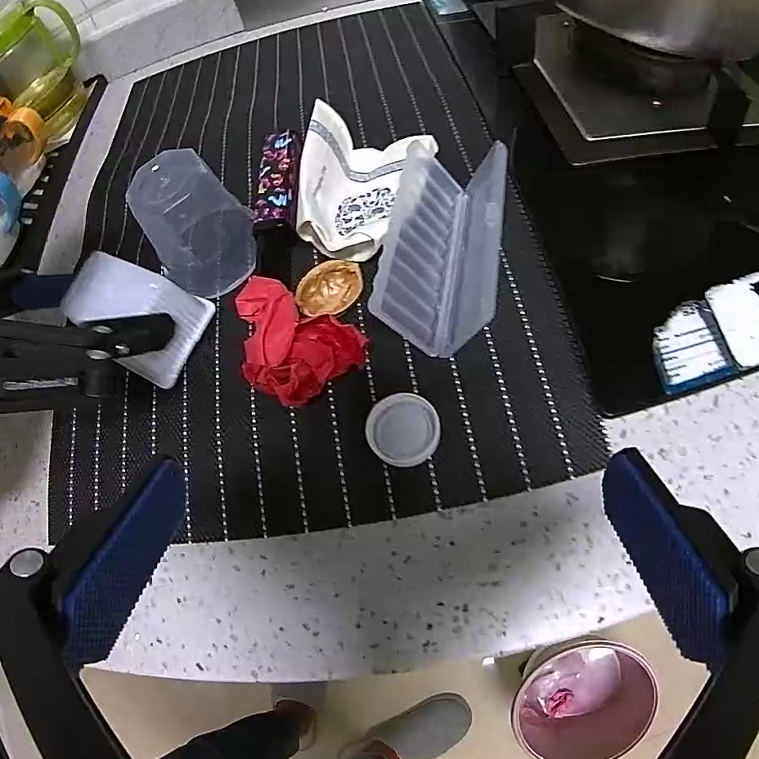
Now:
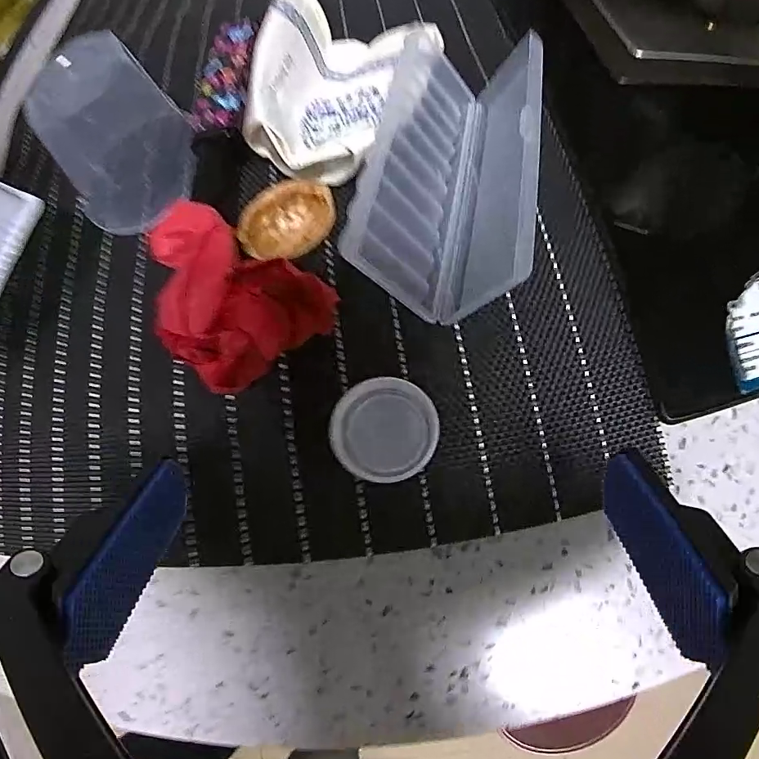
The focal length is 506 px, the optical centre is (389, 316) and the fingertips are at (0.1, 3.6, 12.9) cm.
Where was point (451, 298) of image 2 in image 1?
[446, 339]
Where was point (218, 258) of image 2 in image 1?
[286, 315]
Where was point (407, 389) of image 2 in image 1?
[418, 401]
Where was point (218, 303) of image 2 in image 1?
[287, 346]
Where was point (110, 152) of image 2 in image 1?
[195, 238]
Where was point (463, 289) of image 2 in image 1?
[455, 332]
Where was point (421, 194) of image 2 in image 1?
[423, 266]
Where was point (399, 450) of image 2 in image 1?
[413, 443]
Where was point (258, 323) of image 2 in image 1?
[314, 359]
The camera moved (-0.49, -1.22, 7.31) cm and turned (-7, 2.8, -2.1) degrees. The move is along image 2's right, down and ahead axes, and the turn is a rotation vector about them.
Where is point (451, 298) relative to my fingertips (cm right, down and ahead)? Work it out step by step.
Match in image 1: (446, 339)
Lens distortion: small
Without the rotation = (446, 339) rotated by (7, -2.8, 2.1) degrees = (421, 279)
Disparity in x = 421 − 451 = -30 px
Pixels from centre = 421 − 389 = 32 px
Depth = (focal length × move right − pixels from centre × move ahead) / disparity = (506 × (-0.49) − 32 × 7.31) / (-30) = (-247.94 − 233.92) / (-30) = -481.86 / (-30) = 16.1 cm
Right of the camera = (x − centre x) × depth / focal length = (451 − 389) × 16.1 / 506 = 2.0 cm
Down from the camera = (y − centre y) × depth / focal length = (298 − 316) × 16.1 / 506 = -0.6 cm
Offset = (right, down, depth) − fingertips = (2.0, -0.6, 16.1) − (0.1, 3.6, 12.9) = (1.9, -4.2, 3.2) cm
Between the fingers? no
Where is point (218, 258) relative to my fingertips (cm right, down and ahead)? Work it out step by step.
Match in image 1: (286, 315)
Lens distortion: too large to triangulate
Depth by eye ≈ 14.0 cm
Right of the camera ≈ -5.0 cm
Down from the camera ≈ -1.7 cm
Offset = (right, down, depth) − fingertips = (-5.0, -1.7, 14.0) − (0.1, 3.6, 12.9) = (-5.1, -5.3, 1.1) cm
Between the fingers? no
